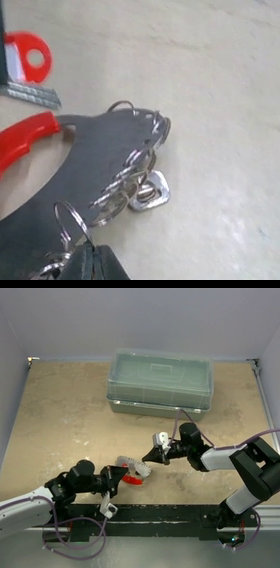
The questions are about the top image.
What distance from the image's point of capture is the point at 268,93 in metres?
0.287

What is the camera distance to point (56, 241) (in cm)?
16.6

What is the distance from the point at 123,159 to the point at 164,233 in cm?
4.9

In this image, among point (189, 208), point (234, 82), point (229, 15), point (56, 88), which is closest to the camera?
point (189, 208)

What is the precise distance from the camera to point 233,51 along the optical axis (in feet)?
0.996

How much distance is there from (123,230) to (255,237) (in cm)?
6.7

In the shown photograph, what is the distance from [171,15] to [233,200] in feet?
0.466

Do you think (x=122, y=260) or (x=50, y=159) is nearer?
(x=122, y=260)

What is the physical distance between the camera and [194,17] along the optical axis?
317 millimetres

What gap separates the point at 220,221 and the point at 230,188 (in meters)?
0.021

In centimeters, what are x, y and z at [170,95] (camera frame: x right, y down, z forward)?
(1.8, -2.6, 27.6)

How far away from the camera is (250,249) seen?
227mm

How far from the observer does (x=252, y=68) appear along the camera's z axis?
0.298 metres

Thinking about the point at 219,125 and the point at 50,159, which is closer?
the point at 50,159

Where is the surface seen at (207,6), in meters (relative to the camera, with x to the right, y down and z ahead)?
(0.047, -0.093, 0.326)

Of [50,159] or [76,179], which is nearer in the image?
[76,179]

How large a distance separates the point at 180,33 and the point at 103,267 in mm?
222

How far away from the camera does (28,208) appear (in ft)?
0.600

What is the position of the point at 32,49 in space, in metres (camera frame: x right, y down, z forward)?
(-0.043, -0.036, 0.177)

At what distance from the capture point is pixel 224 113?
274 mm

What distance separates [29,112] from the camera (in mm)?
254

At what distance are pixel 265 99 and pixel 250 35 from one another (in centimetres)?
5.4

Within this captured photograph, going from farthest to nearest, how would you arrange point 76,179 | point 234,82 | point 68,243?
1. point 234,82
2. point 76,179
3. point 68,243
